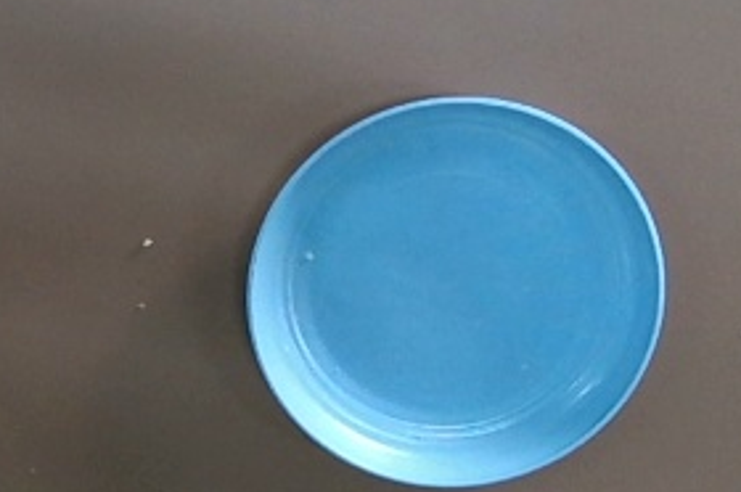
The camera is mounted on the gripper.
depth of the blue plate seen at (x=456, y=273)
[millimeters]
507
Set the gripper width for the blue plate seen at (x=456, y=273): how wide is it? [millimeters]
196
